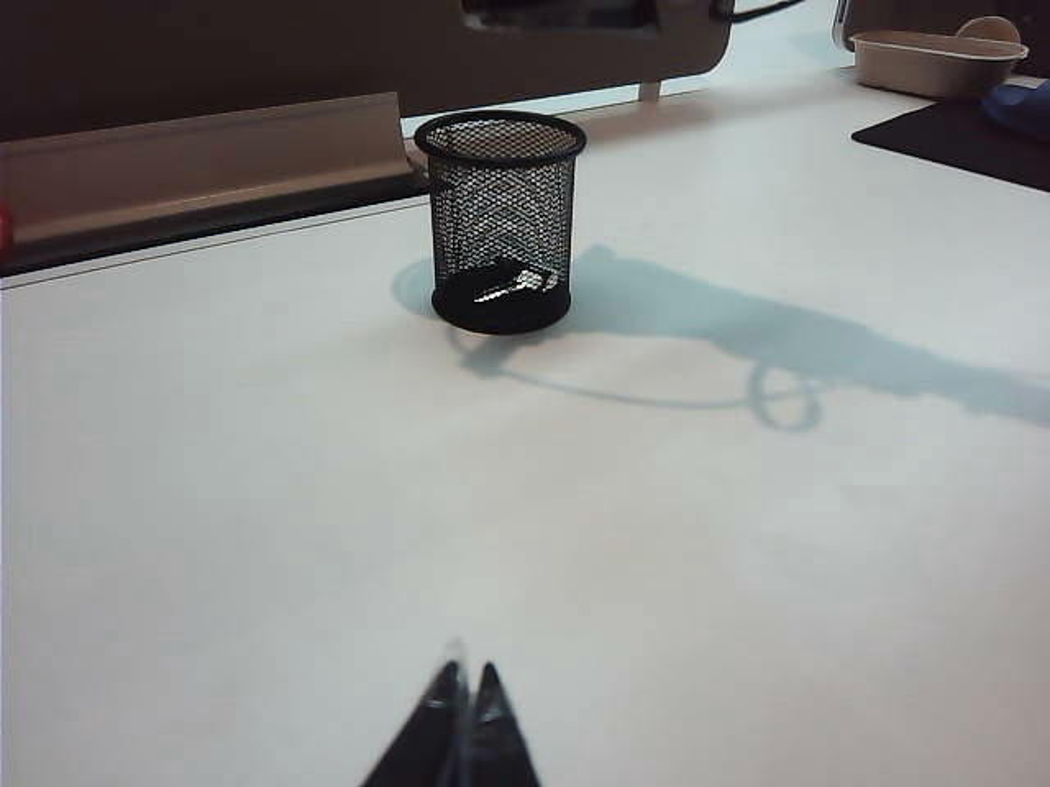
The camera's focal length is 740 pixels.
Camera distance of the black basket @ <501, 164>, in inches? Roughly 14.4 inches from the viewpoint.
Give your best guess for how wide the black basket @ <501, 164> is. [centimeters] Approximately 7.5 centimeters.
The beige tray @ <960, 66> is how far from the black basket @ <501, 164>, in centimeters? Close to 70.4 centimeters.
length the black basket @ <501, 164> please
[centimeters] 12.4 centimeters end to end.
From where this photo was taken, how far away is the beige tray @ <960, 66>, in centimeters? Estimated at 81.7 centimeters.
